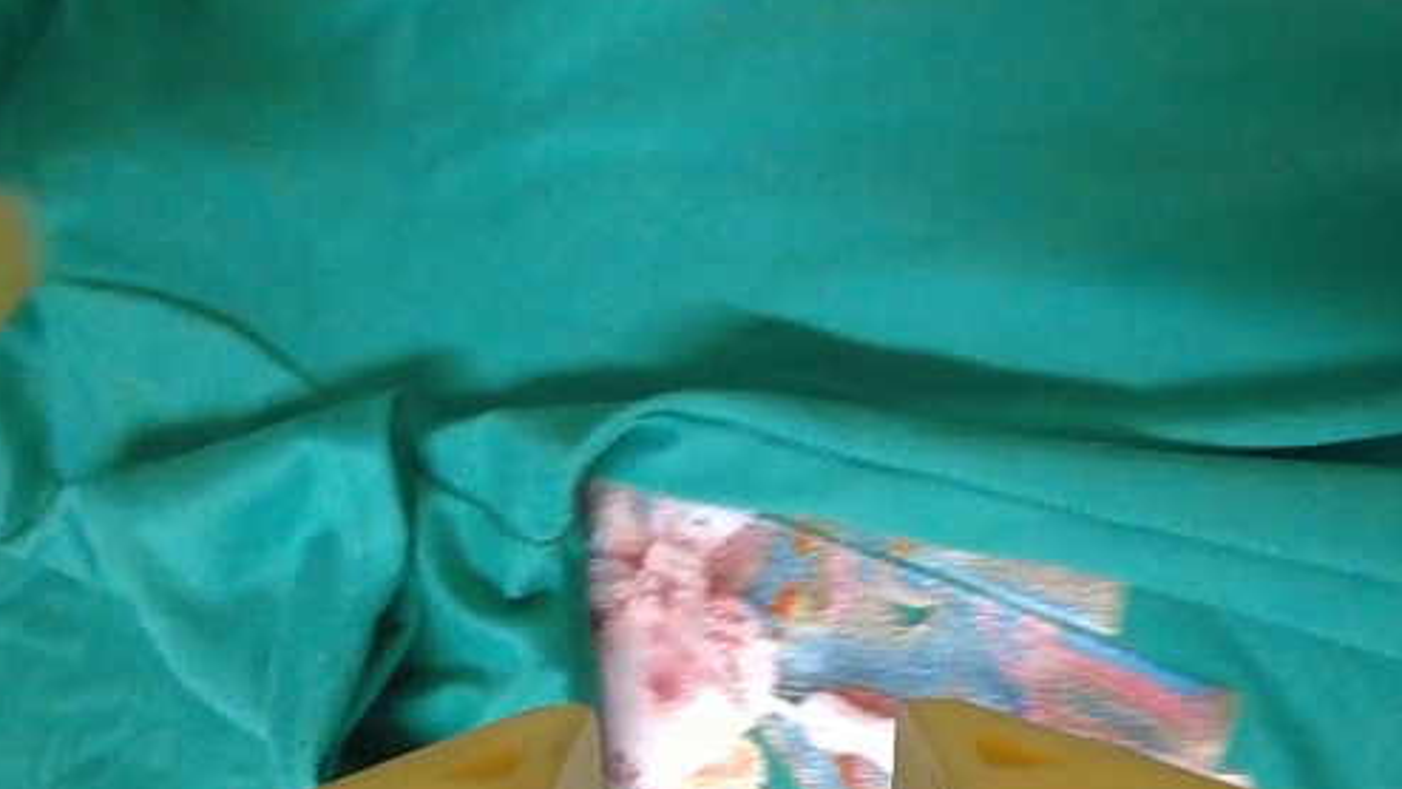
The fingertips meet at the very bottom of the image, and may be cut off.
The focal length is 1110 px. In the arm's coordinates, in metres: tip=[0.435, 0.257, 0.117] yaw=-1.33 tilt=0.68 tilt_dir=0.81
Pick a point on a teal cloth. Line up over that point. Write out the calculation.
Teal cloth: at (1196, 288)
Going straight down, the gripper lands at: (983, 608)
Error right in the image: about 0.036 m
Error up in the image: about 0.050 m
Image right, in the arm's axes = (cos(yaw), sin(yaw)) = (cos(-1.33), sin(-1.33)) = (0.238, -0.971)
Image up, in the arm's axes = (-sin(yaw), cos(yaw)) = (0.971, 0.238)
Move = error right * image right + error up * image up = 0.036 * (0.238, -0.971) + 0.050 * (0.971, 0.238) = (0.057, -0.023) m
New position = tip + move = (0.435, 0.257) + (0.057, -0.023) = (0.492, 0.234) m
Distance to move = sqrt(0.057^2 + (-0.023)^2) = 0.061 m
Lined up before the move (within 0.02 m)? 0.061 >= 0.02, so no
